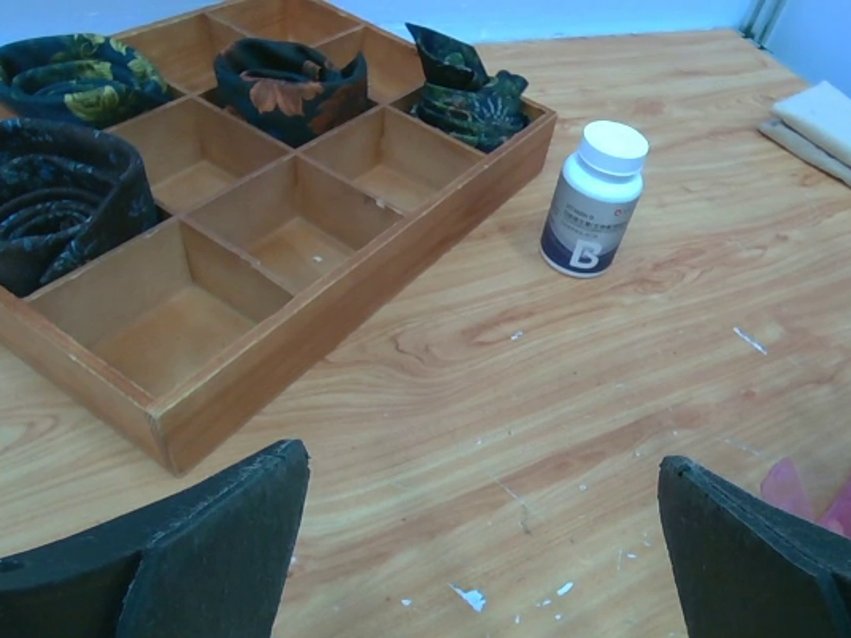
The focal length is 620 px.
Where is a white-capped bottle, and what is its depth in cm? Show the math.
Position in the image: (599, 189)
Endpoints: (571, 275), (621, 124)
Apparent size = √((621 - 571)² + (275 - 124)²) = 159 px
Physical size ≈ 9.4 cm
Depth = focal length · physical size / apparent size = 620 · 9.4 / 159 = 36.7 cm
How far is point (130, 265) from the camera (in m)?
0.300
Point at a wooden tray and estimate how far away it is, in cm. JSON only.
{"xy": [281, 245], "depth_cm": 37.5}
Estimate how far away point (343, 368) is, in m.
0.331
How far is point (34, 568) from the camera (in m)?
0.071
